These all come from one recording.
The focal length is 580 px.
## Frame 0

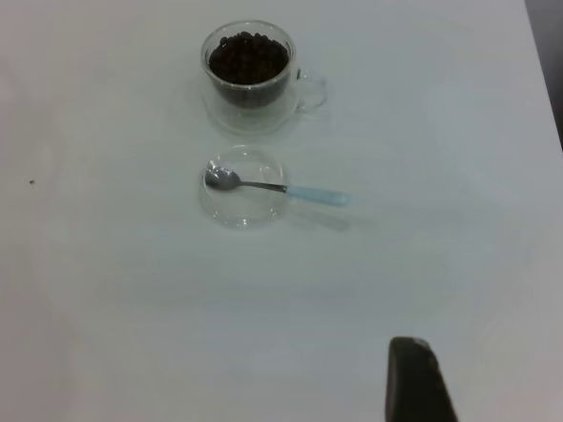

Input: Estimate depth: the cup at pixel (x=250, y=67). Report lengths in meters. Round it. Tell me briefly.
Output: 0.55 m, roughly.
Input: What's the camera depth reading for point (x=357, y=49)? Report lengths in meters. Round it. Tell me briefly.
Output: Around 0.64 m.
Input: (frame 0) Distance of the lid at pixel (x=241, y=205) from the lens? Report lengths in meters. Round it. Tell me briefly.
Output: The lid at pixel (x=241, y=205) sits about 0.54 m away.
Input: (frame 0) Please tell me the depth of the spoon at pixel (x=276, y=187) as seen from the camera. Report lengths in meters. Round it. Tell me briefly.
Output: Somewhere near 0.55 m.
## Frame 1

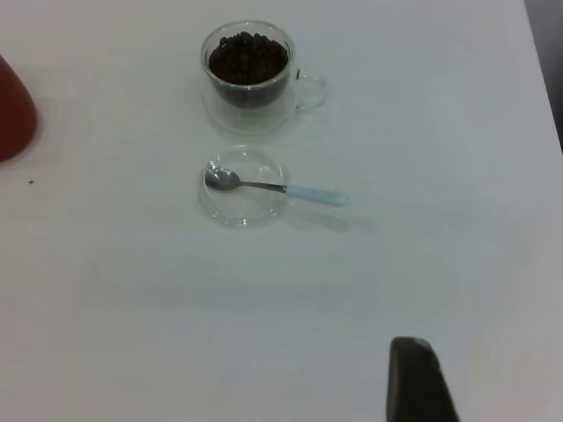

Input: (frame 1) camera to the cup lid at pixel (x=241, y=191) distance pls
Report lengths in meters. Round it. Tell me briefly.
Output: It's about 0.55 m away.
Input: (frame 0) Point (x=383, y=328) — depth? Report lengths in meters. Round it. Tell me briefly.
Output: Point (x=383, y=328) sits about 0.48 m away.
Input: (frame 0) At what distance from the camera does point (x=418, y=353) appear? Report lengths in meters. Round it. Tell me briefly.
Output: Somewhere near 0.11 m.
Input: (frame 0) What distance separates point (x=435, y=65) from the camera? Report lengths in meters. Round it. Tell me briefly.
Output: Looks like 0.63 m.
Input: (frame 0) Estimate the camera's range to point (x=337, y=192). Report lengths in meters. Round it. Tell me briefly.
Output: That's 0.55 m.
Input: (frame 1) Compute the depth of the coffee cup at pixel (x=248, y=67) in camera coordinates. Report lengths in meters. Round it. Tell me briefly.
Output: The depth is 0.55 m.
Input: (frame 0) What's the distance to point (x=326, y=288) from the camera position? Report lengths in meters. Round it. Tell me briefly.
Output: Maybe 0.50 m.
